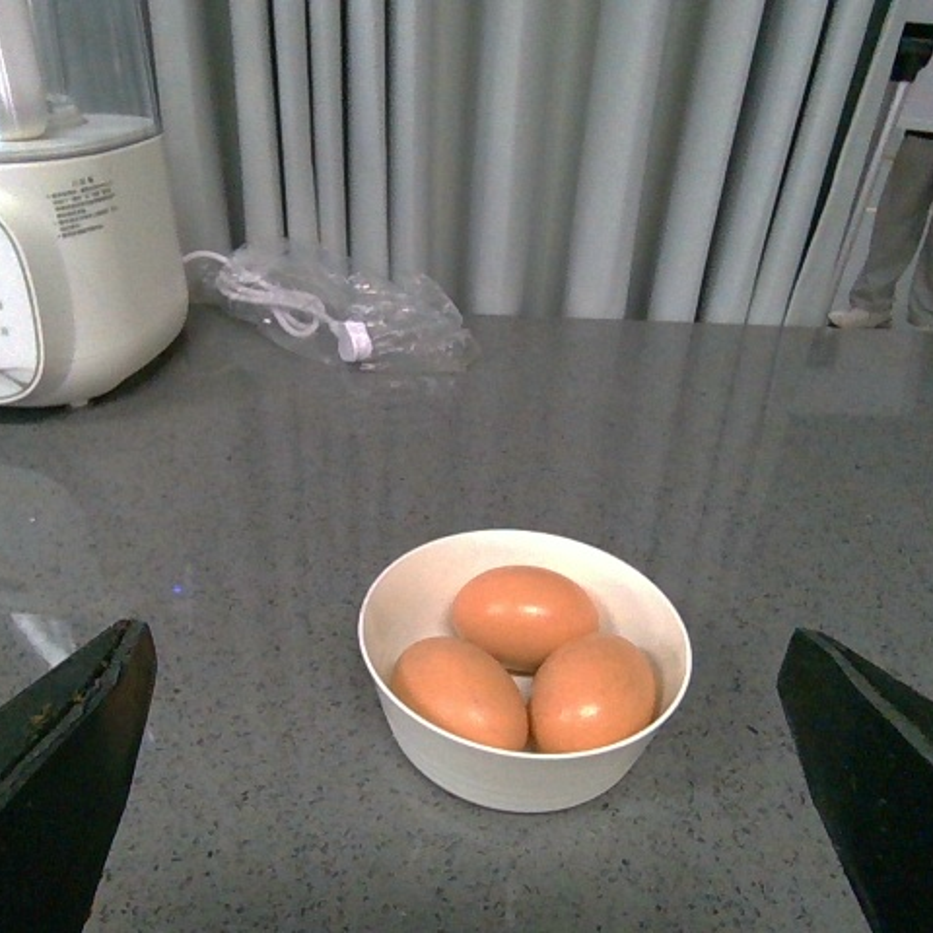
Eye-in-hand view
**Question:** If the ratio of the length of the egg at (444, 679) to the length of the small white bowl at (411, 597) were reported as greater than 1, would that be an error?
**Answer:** yes

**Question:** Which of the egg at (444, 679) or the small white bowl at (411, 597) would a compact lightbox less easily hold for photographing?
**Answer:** the small white bowl

